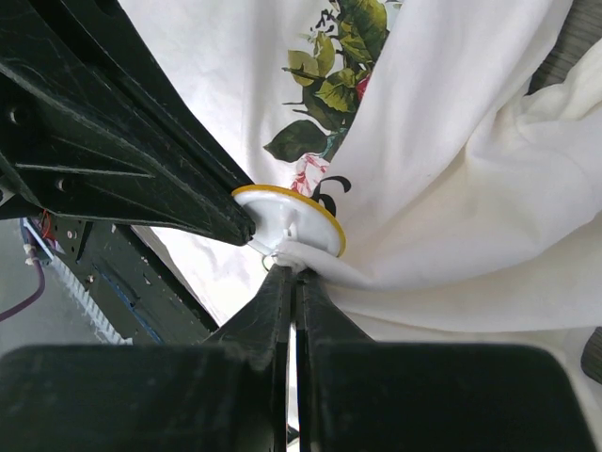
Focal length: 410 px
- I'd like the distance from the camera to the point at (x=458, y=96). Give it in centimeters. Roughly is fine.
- 16 cm
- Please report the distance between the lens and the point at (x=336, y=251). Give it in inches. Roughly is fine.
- 5 in
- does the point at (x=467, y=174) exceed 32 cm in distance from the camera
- No
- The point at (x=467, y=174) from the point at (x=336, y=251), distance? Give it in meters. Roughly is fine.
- 0.07 m
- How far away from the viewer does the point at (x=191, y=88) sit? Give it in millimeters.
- 320 mm
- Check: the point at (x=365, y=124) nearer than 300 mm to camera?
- Yes
